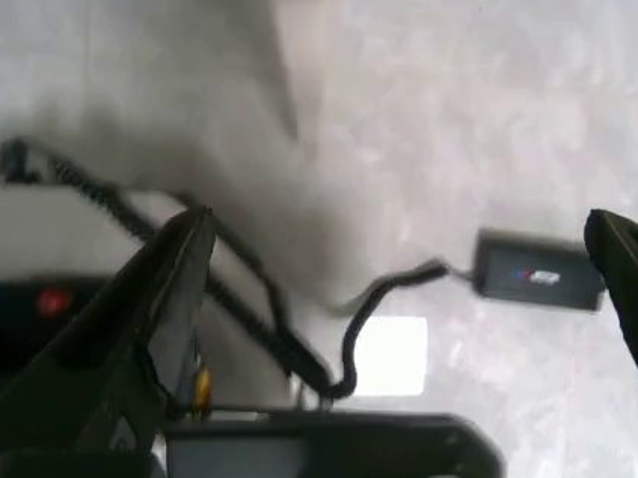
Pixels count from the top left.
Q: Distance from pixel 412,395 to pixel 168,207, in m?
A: 0.485 m
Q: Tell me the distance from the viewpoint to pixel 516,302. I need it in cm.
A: 74.8 cm
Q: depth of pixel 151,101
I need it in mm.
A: 767 mm
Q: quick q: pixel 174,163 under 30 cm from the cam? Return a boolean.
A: False
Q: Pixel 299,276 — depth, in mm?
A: 779 mm
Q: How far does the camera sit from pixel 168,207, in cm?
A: 53.1 cm
